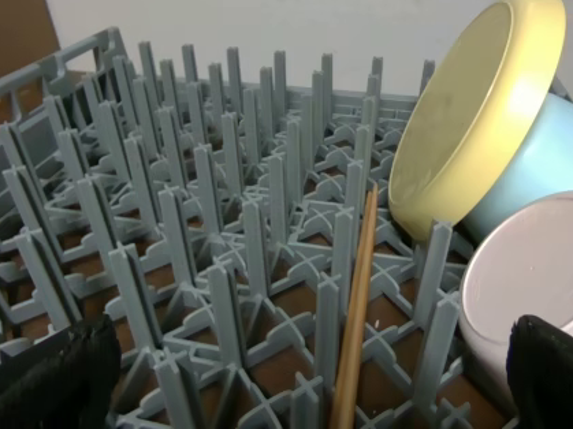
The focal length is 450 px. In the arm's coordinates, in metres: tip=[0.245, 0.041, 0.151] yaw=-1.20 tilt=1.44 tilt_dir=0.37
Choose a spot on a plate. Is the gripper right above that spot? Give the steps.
Plate: at (468, 109)
Going straight down, the gripper lands: below the picture
Error right in the picture ≈ 0.091 m
Error up in the picture ≈ 0.175 m
Picture right, in the arm's axes = (cos(yaw), sin(yaw)) = (cos(-1.20), sin(-1.20)) = (0.362, -0.932)
Picture up, in the arm's axes = (-sin(yaw), cos(yaw)) = (0.932, 0.362)
Move = error right × picture right + error up × picture up = 0.091 × (0.362, -0.932) + 0.175 × (0.932, 0.362) = (0.196, -0.021) m
New position = tip + move = (0.245, 0.041) + (0.196, -0.021) = (0.441, 0.020) m
Distance to move = √(0.196² + (-0.021)²) = 0.197 m
Lined up (within 0.02 m)? 0.197 ≥ 0.02, so no
